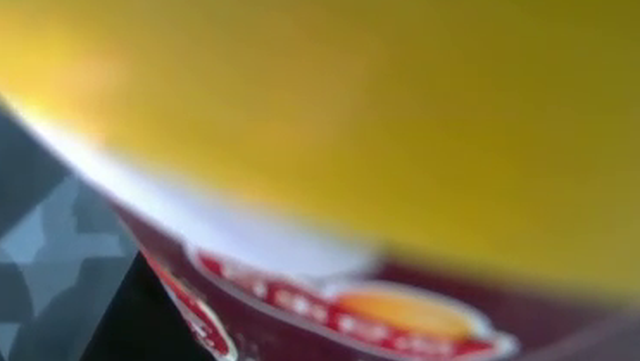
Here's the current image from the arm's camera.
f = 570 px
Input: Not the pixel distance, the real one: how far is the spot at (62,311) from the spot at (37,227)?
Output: 4.1 cm
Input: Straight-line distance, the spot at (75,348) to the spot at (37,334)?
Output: 1.7 cm
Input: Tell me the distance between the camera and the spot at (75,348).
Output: 22.5 cm
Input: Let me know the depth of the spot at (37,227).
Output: 24.4 cm
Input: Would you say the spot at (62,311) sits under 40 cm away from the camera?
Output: yes
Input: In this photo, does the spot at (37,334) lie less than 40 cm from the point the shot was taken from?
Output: yes
